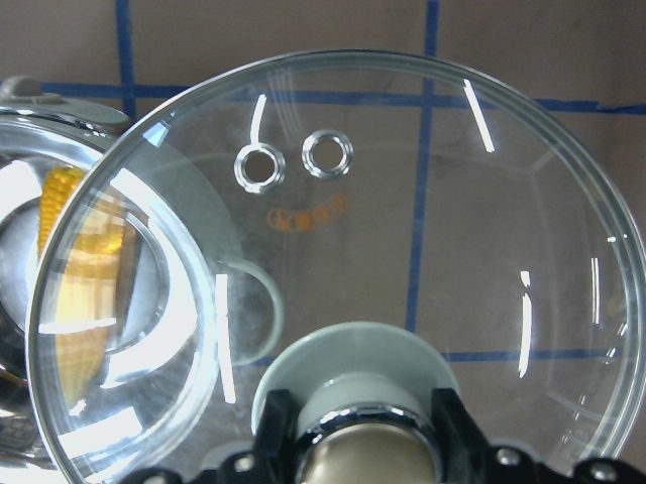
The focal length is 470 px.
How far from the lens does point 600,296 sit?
0.21 meters

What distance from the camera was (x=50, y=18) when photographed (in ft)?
1.18

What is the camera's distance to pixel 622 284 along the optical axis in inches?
7.83

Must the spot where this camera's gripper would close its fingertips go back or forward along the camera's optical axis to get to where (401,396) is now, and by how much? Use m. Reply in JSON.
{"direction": "back", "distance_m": 0.020}

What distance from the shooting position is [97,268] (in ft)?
0.63

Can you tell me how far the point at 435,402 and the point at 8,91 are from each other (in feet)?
1.06

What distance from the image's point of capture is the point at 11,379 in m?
0.37

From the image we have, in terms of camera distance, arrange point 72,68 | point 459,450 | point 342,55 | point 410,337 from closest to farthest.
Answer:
point 459,450
point 410,337
point 342,55
point 72,68

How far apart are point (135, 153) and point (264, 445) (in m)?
0.12

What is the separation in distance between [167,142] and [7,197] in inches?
8.57

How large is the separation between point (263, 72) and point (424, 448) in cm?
14.1

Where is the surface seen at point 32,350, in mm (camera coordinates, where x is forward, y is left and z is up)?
(176, 112, -42)

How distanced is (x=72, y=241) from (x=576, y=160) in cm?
20.5

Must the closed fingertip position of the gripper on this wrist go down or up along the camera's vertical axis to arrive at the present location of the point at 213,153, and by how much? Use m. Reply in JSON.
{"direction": "up", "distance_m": 0.096}

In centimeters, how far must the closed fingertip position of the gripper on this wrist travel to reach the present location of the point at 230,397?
11.0

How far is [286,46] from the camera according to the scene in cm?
37.8

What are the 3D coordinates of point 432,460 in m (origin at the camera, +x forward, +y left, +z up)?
(0.131, -0.029, -0.062)

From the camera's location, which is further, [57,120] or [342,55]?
[57,120]

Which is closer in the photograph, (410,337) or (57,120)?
(410,337)

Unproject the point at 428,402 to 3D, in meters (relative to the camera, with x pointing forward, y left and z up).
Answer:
(0.151, -0.032, -0.053)

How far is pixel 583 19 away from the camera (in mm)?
392

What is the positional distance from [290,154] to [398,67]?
59mm

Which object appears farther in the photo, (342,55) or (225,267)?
(225,267)

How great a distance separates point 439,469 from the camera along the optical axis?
13.1 cm

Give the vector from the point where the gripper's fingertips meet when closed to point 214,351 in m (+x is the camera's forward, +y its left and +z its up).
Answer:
(0.085, 0.071, 0.001)

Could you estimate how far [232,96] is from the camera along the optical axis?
18.1 centimetres

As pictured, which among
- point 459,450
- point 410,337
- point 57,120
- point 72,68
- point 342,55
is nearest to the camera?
point 459,450
